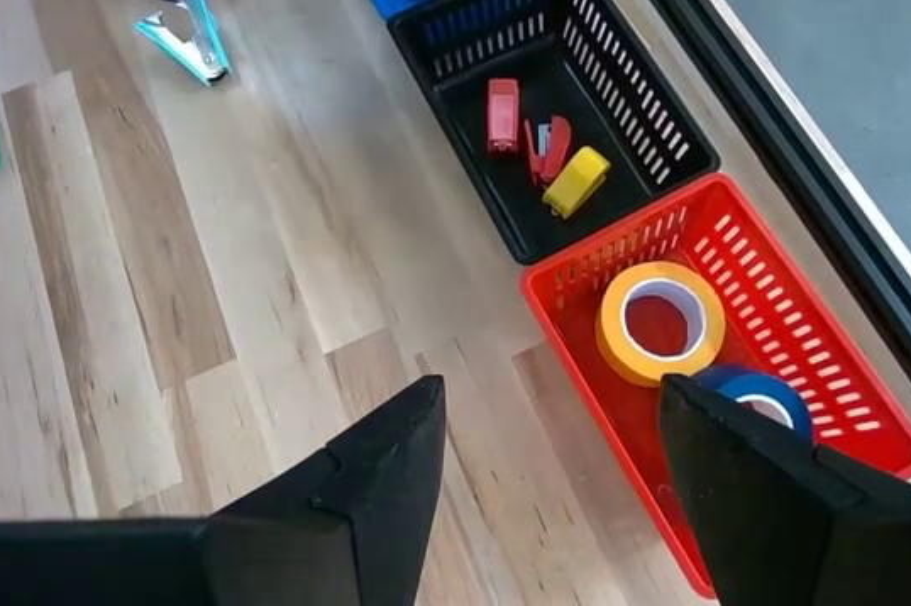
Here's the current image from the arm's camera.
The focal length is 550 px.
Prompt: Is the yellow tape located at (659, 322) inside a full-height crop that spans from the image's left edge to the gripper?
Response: no

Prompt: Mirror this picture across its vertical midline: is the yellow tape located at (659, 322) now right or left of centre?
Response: left

